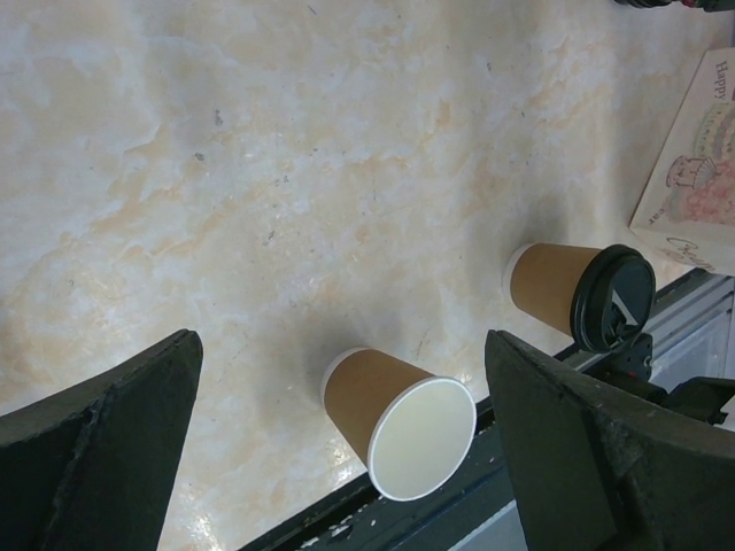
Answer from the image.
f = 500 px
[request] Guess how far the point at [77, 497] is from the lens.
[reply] 7.7 cm
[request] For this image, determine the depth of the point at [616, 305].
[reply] 39.3 cm
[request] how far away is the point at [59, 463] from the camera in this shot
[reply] 7.2 cm
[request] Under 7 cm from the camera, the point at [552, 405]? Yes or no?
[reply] no
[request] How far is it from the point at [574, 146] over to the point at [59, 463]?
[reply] 49.5 cm
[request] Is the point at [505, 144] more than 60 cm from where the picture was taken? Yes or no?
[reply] no
